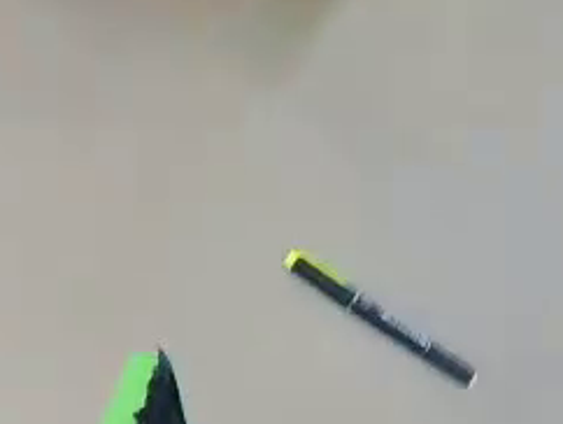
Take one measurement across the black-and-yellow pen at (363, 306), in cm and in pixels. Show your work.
Physical size ≈ 13.2 cm
Edge pixels: (289, 257), (473, 380)
Apparent size = √((473 − 289)² + (380 − 257)²) = 221 px
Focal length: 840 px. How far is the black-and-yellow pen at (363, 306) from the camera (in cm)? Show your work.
Depth = focal length × physical size ÷ apparent size = 840 × 13.2 ÷ 221 = 50.2 cm
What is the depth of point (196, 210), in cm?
51.6
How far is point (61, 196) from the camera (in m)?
0.518
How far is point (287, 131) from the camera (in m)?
0.532
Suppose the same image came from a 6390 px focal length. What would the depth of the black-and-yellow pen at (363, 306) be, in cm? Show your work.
Depth = focal length × physical size ÷ apparent size = 6390 × 13.2 ÷ 221 = 381.7 cm
